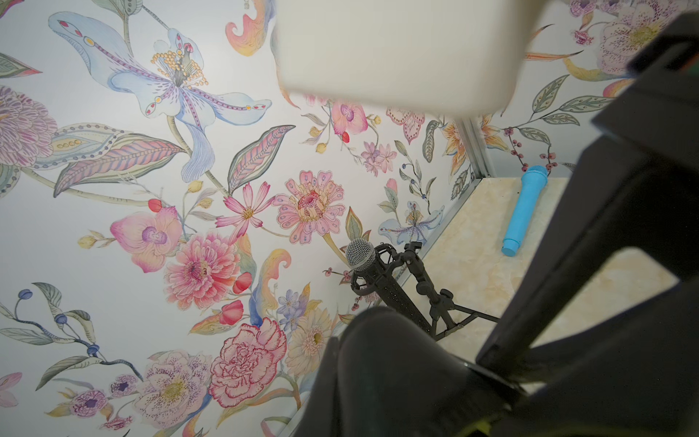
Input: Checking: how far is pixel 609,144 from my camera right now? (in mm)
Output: About 61 mm.
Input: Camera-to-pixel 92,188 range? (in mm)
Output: About 334 mm.
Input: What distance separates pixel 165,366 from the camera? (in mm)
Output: About 393 mm.
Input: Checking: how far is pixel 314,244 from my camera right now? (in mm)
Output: About 507 mm.
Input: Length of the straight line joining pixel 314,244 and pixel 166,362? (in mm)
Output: About 299 mm.
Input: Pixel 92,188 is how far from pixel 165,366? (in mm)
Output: About 275 mm.
